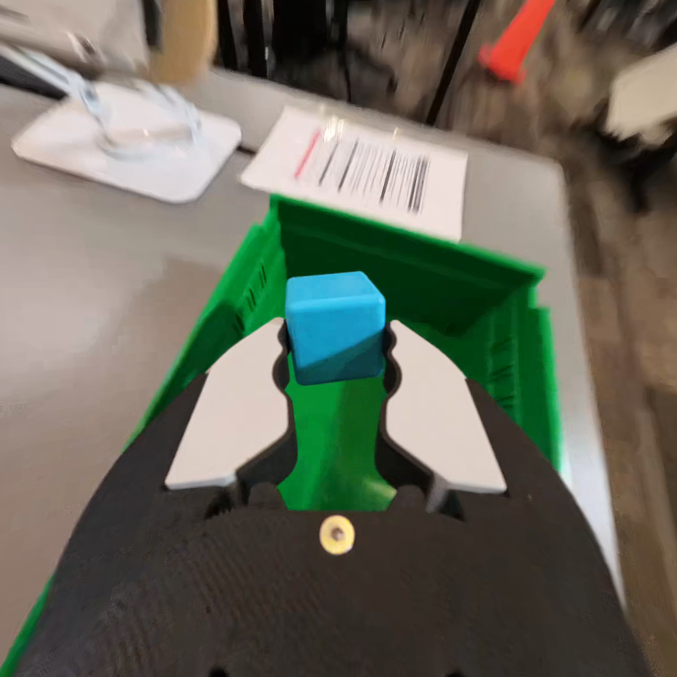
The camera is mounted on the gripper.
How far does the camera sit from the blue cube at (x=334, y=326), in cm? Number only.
12
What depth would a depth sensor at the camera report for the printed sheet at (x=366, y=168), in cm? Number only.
39
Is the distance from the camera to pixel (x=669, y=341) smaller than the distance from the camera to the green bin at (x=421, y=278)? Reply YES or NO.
NO.
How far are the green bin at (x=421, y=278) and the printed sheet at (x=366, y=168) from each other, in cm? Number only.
24
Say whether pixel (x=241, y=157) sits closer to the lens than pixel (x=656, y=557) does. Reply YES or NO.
YES.
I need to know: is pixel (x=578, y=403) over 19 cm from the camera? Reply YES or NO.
YES.
